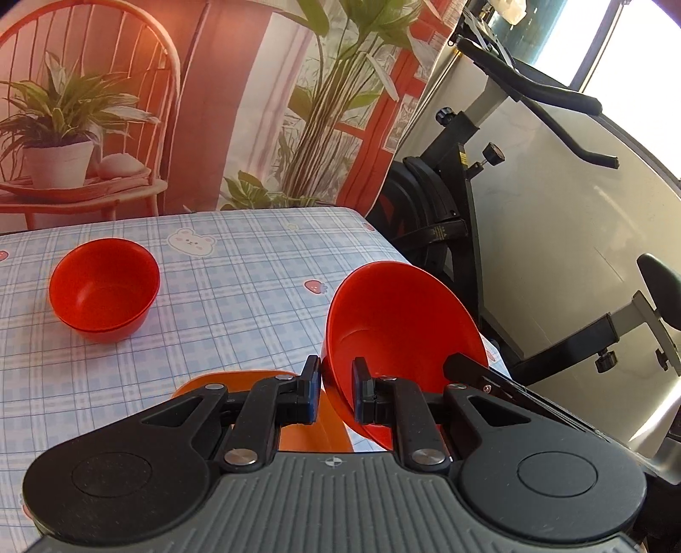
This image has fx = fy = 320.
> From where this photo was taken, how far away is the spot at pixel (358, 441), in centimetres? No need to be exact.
approx. 27 centimetres
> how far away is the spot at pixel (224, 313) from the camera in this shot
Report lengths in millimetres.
approx. 344 millimetres
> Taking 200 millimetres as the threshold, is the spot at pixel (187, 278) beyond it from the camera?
yes
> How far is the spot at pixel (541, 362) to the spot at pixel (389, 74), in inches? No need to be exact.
approx. 28 inches
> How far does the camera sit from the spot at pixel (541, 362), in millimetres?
approx. 608 millimetres
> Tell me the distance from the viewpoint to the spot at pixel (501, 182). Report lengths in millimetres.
approx. 932 millimetres
